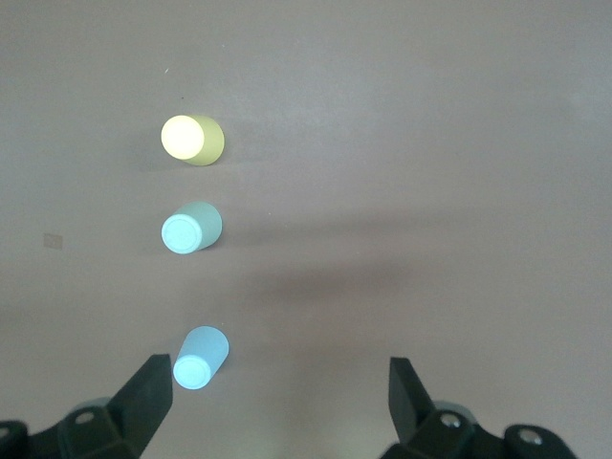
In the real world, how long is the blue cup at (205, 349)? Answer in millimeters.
roughly 102 millimetres
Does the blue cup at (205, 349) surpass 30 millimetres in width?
yes
